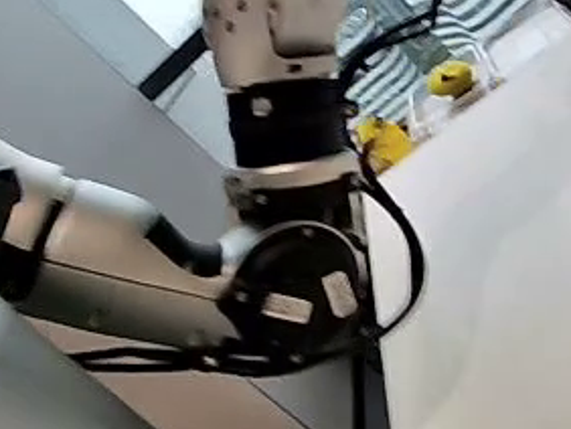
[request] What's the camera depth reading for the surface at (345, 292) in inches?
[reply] 11.9
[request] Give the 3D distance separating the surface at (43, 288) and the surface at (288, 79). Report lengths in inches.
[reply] 6.2
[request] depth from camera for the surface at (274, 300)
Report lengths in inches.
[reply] 11.8
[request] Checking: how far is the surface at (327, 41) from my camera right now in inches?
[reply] 11.3
